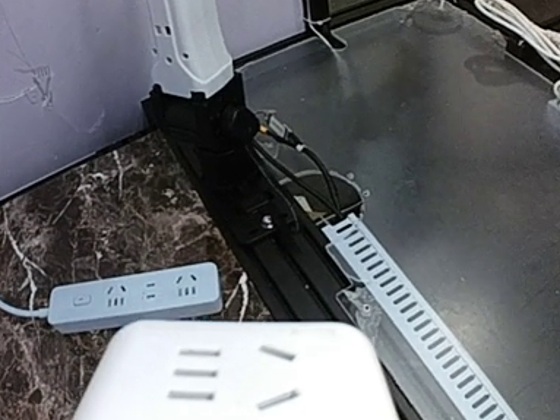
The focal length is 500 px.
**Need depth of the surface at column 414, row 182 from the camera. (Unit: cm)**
53.9 centimeters, roughly.

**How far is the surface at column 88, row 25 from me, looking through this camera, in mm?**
Around 578 millimeters.

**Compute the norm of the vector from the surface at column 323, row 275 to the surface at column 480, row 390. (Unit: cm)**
Close to 18.2 centimeters.

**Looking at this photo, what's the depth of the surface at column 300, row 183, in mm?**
The depth is 551 millimeters.

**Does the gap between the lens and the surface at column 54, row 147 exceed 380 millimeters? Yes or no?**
Yes

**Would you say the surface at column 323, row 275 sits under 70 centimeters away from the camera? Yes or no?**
Yes

